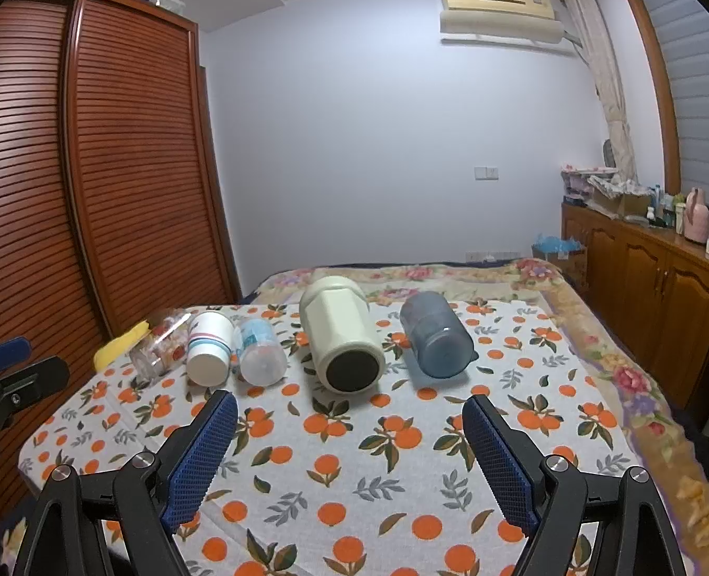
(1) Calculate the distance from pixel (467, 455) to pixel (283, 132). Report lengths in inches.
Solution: 93.0 inches.
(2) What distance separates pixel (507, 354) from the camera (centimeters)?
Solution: 35.5 centimeters.
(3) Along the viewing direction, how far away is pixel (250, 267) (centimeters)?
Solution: 254.9 centimeters.
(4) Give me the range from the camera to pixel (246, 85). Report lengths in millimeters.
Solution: 2008 millimeters.
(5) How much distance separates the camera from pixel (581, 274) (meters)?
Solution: 1.627 meters.
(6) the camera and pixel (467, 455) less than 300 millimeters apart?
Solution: Yes.
